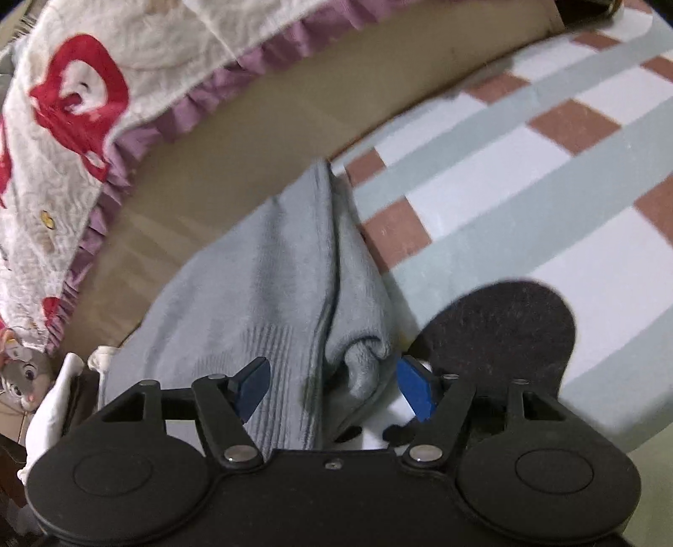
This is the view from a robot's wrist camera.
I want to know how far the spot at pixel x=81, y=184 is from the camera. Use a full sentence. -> The camera sees the spot at pixel x=81, y=184 at a depth of 36.6 centimetres.
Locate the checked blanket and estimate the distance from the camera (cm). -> x=526, y=177, 19.5 centimetres
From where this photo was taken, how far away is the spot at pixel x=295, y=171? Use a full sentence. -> Judging by eye, the spot at pixel x=295, y=171 is 42.1 centimetres from the camera.
